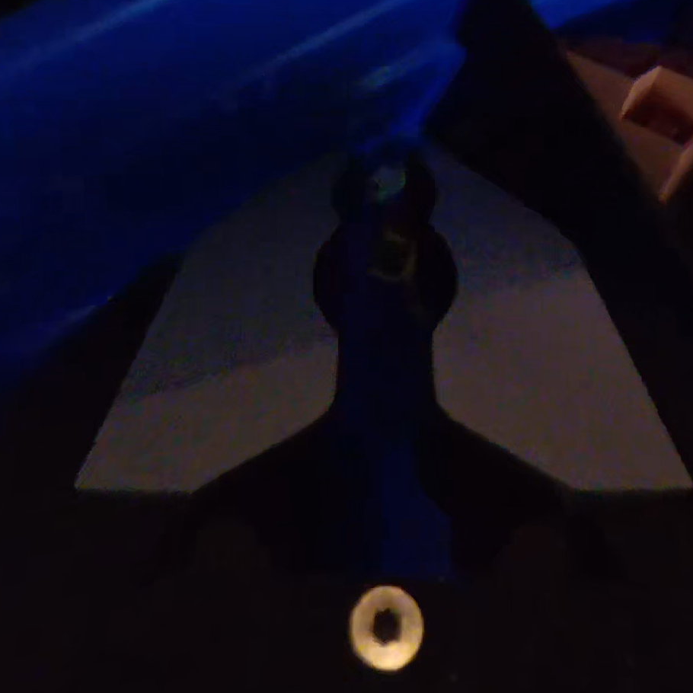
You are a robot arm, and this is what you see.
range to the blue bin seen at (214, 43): 0.07 meters
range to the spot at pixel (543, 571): 0.06 meters
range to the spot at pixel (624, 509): 0.07 meters
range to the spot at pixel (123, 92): 0.07 meters
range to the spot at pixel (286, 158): 0.12 meters
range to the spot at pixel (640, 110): 0.14 meters
